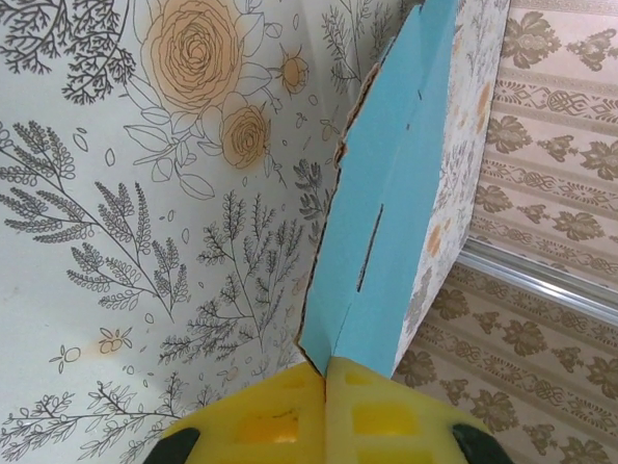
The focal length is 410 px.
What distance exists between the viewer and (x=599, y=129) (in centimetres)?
48.9

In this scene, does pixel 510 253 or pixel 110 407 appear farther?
pixel 510 253

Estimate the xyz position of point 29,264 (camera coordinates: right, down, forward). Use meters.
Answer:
(-0.082, 0.010, 0.120)

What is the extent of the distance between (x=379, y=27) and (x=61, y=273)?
0.667 ft

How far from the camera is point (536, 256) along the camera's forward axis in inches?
28.44

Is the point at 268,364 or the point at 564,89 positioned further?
the point at 564,89

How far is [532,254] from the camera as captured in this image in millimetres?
725

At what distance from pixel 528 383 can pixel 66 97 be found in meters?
0.74

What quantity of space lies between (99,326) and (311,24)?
15.3 centimetres

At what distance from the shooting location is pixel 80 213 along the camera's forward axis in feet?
0.42

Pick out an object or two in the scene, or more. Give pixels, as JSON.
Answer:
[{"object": "blue sheet", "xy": [393, 189]}]

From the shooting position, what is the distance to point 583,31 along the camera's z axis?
0.42 m

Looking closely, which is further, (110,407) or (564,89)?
(564,89)

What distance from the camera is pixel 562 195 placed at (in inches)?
23.29

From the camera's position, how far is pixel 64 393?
0.480 feet

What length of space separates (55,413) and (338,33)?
203mm

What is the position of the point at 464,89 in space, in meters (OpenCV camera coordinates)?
(0.159, -0.145, 0.408)

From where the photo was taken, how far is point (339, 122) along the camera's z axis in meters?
0.23
